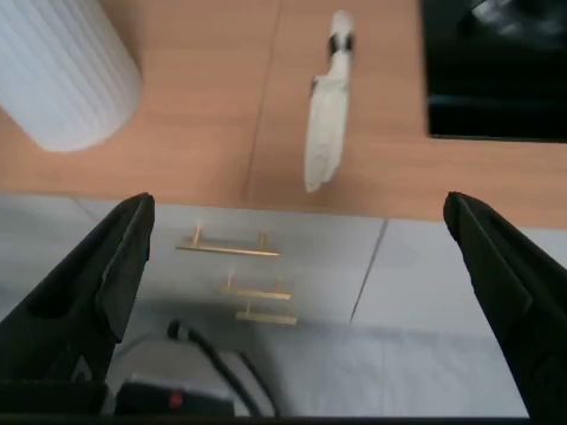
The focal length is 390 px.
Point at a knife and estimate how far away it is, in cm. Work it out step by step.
Location: (327, 106)
Edges: (310, 100), (347, 104)
Size in pixels = sqrt((347 - 310)**2 + (104 - 100)**2) = 37 px
Real size ~ 4.3 cm
Distance from the camera = focal length * real size / size in pixels = 390 * 4.3 / 37 = 45.3 cm
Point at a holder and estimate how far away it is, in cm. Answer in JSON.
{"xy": [32, 65], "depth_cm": 34.5}
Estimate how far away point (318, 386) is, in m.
1.07
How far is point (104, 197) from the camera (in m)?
0.43
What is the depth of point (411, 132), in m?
0.42
